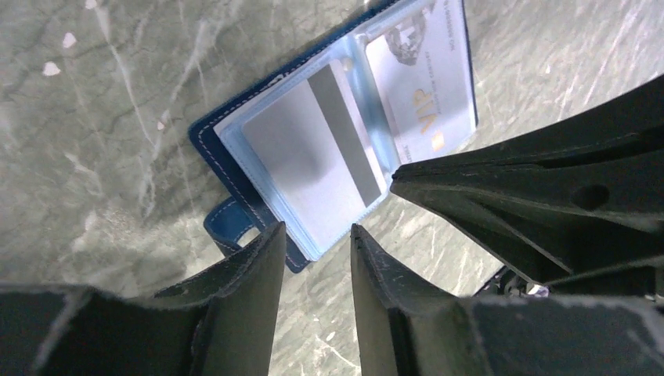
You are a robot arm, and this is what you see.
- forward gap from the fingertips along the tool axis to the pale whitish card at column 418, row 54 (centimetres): 7.8
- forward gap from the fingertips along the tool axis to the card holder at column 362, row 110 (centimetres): 5.6
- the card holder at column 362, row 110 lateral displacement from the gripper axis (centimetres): 2.1 right
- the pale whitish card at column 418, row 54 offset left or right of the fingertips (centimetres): 4.9 right
